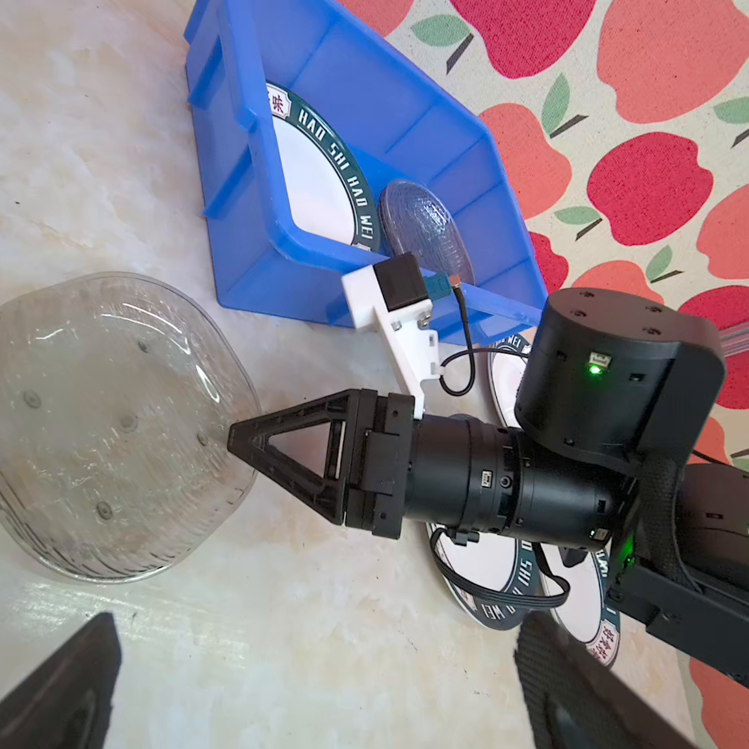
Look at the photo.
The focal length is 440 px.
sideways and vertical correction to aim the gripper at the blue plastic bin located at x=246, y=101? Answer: left: 1.5 inches; up: 4.3 inches
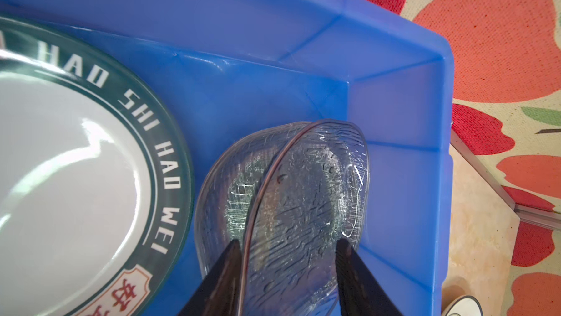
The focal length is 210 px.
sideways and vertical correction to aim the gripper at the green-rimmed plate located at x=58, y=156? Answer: left: 5.0 inches; up: 0.9 inches
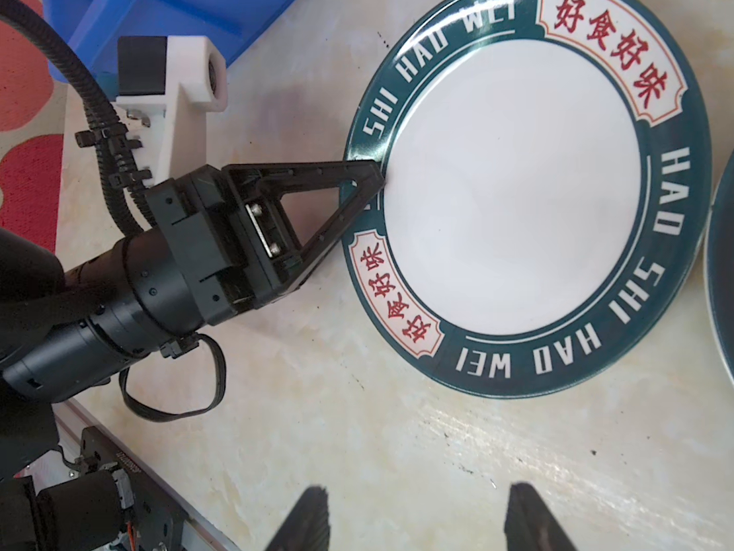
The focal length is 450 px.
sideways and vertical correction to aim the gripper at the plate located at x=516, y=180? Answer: right: 2.0 inches; up: 0.8 inches
